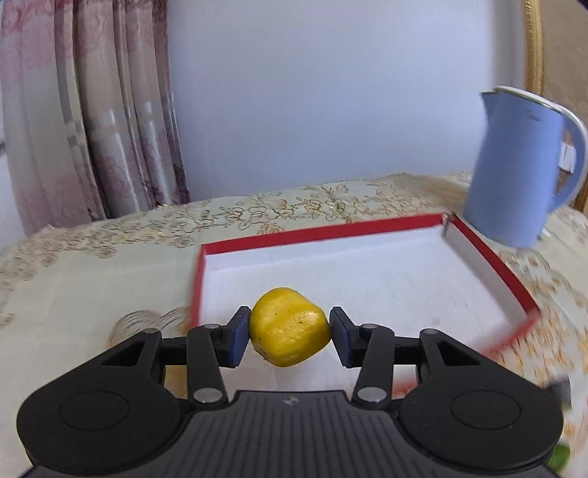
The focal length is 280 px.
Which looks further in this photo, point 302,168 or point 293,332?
point 302,168

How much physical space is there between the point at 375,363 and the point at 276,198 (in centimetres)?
38.9

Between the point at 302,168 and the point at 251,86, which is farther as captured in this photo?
the point at 302,168

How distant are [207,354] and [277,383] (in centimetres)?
13.5

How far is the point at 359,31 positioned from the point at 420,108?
1.099 feet

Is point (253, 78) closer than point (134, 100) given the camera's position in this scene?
No

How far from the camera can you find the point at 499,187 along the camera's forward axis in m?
0.321

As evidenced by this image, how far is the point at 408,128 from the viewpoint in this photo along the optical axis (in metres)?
0.874

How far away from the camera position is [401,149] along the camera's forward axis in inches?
36.43

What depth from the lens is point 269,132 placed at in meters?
0.989

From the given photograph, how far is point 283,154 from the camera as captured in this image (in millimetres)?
1029

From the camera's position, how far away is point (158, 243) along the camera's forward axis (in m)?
0.350

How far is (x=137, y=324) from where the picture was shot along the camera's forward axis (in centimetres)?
23.8

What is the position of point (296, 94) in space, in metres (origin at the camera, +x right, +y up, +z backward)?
(0.008, 0.510, -0.892)

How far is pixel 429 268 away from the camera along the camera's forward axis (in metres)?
0.294

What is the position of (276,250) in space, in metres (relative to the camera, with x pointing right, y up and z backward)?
(-0.019, -0.013, -0.305)

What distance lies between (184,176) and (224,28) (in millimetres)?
637
